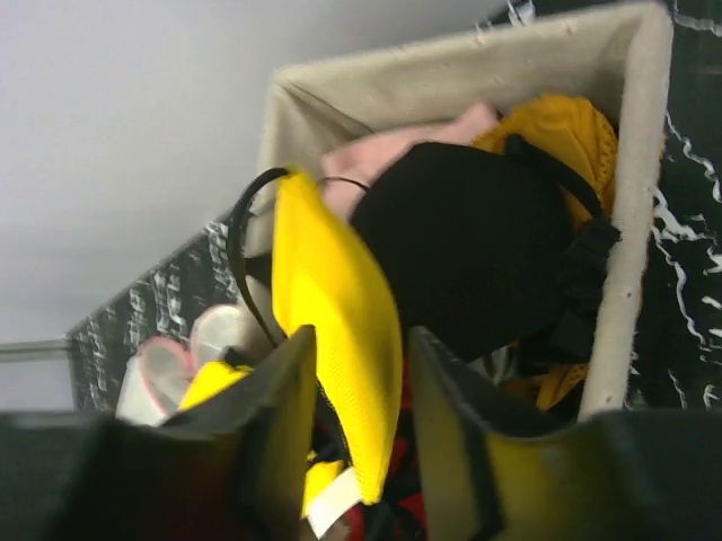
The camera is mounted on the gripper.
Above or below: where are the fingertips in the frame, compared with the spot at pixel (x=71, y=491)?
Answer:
above
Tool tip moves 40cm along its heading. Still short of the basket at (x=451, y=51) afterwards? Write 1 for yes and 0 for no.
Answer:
0
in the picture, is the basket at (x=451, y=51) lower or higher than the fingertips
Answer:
higher
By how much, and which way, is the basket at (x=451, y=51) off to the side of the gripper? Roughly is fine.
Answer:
2in right
